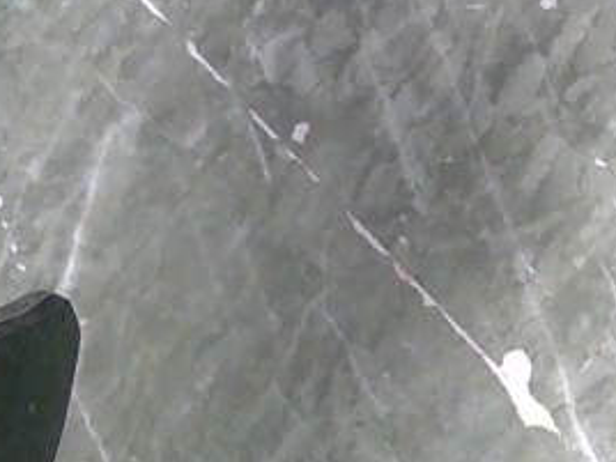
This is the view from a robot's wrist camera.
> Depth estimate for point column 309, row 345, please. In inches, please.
15.2 in
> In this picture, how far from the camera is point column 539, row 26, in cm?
38.8 cm
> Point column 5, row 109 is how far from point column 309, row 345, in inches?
6.4 in
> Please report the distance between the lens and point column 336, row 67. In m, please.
0.401 m
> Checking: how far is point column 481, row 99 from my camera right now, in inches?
15.3 in
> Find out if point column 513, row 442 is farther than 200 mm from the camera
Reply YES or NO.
YES
